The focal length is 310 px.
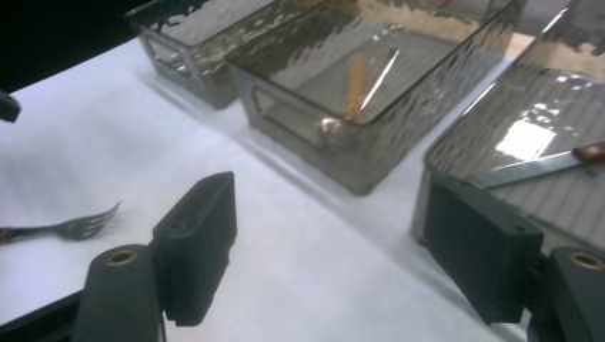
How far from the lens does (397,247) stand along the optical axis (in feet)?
0.710

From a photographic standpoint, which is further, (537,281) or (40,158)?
(40,158)

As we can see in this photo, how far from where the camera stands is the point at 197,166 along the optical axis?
0.956 ft

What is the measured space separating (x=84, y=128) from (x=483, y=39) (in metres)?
0.415

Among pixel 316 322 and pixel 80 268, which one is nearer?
pixel 316 322

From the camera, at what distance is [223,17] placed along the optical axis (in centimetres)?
45.4

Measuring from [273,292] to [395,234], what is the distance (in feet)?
0.312

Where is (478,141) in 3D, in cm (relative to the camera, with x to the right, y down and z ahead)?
(14.1, -2.4, 24.7)

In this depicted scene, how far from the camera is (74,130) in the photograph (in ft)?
1.150

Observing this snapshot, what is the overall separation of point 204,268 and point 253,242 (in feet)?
0.533

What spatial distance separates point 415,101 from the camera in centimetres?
22.1

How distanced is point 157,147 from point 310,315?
22.6cm

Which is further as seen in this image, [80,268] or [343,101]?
[343,101]

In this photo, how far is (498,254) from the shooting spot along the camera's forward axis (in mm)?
69

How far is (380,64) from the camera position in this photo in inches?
14.14

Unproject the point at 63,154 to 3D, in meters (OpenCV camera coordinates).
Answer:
(-0.252, -0.018, 0.326)

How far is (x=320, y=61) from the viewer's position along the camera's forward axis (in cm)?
35.4
